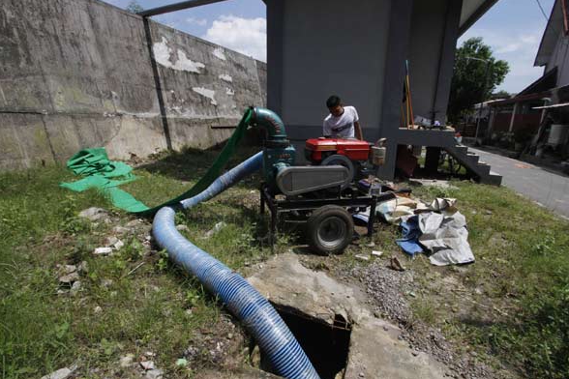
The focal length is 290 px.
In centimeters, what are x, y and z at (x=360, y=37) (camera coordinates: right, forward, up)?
(160, 607, 321)

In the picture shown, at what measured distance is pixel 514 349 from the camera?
2028 mm

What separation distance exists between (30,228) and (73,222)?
410 millimetres

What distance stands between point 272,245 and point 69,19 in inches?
253

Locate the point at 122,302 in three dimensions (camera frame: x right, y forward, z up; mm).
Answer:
(-1219, 2163, -848)

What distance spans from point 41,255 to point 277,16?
5.88 m

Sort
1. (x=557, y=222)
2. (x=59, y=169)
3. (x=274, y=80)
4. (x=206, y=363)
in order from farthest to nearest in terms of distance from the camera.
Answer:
(x=274, y=80) → (x=59, y=169) → (x=557, y=222) → (x=206, y=363)

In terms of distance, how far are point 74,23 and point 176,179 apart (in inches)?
152

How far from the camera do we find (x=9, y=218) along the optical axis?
3184mm

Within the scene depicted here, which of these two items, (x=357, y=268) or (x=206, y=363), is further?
(x=357, y=268)

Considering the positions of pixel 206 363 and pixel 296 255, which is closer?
pixel 206 363

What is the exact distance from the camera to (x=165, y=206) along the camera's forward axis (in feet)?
11.9

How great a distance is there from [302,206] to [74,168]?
4.83 meters

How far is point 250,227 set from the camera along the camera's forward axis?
11.5ft

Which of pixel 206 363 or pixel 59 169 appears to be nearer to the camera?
pixel 206 363

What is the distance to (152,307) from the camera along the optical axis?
2061 millimetres

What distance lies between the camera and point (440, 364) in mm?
1918

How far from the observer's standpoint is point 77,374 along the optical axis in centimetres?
159

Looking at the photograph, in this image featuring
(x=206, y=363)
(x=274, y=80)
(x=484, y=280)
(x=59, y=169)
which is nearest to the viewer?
(x=206, y=363)

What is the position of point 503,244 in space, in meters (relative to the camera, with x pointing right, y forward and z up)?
(2.76, 3.60, -0.69)

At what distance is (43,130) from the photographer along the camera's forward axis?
5.30 metres

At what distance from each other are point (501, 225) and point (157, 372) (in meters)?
4.55

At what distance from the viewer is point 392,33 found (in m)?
5.85
